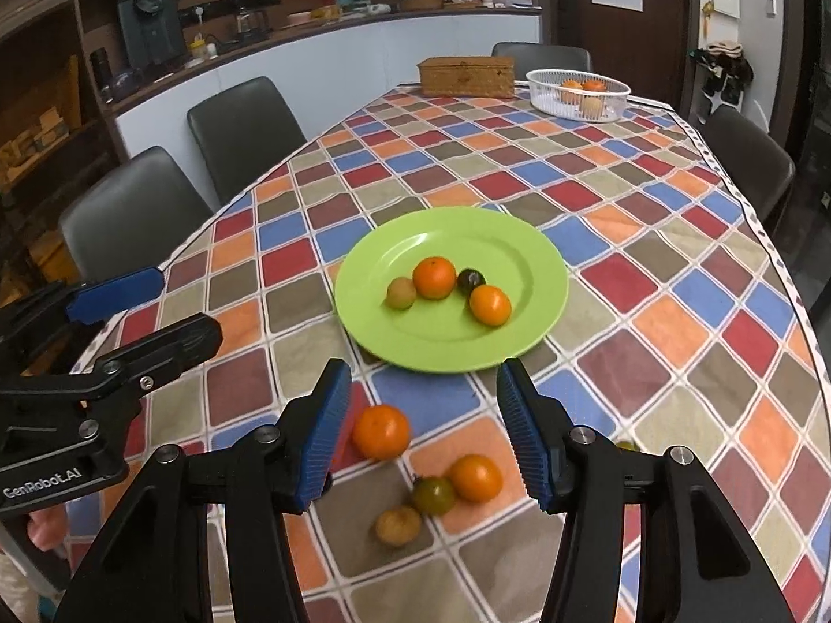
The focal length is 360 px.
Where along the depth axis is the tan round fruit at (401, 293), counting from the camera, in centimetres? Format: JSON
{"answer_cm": 30.9}

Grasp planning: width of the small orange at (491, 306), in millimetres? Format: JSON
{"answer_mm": 37}

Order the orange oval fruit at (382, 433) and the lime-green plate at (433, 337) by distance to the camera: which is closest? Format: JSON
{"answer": "orange oval fruit"}

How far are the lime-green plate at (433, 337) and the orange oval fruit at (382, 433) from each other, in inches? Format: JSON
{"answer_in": 4.1}

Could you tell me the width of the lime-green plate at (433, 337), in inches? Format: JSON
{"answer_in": 8.5}

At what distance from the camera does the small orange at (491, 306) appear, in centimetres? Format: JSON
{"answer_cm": 28.7}

